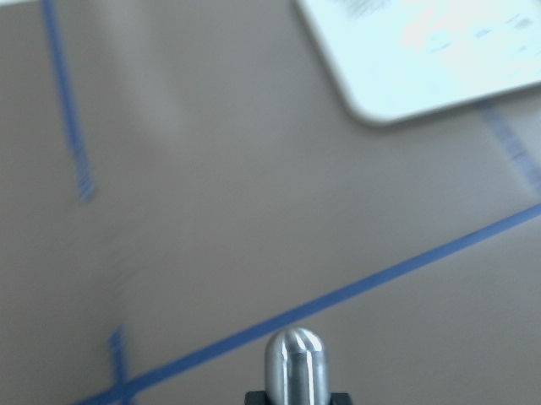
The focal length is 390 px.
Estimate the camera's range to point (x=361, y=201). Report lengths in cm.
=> It's 36.8 cm away.
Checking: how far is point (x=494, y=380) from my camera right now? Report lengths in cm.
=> It's roughly 31.2 cm from the lens.
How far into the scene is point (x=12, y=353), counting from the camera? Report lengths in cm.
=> Maybe 27.3 cm.
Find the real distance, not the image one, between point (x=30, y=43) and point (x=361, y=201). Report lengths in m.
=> Straight line: 0.371 m.
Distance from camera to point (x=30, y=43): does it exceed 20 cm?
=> yes
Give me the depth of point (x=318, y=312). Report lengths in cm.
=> Looks like 31.3 cm.
